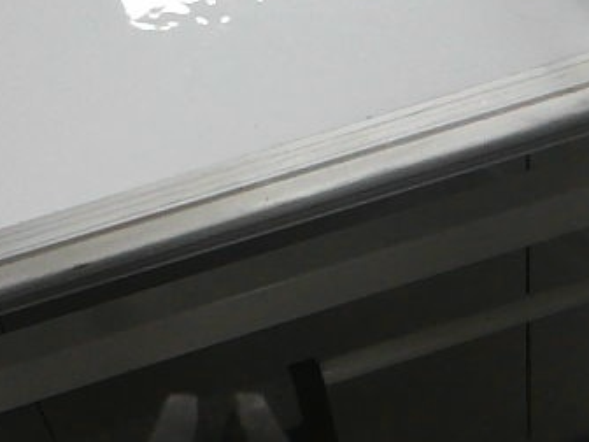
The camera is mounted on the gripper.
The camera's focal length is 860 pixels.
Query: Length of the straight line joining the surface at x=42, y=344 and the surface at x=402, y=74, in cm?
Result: 13.0 centimeters or so.
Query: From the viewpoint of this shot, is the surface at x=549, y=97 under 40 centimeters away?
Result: yes
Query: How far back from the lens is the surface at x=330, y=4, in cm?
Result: Roughly 26.0 centimeters from the viewpoint.
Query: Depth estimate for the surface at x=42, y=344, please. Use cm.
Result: 23.9 centimeters from the camera.
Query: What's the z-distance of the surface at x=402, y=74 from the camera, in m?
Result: 0.257 meters.
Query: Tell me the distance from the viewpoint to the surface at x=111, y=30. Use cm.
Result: Somewhere near 25.2 centimeters.
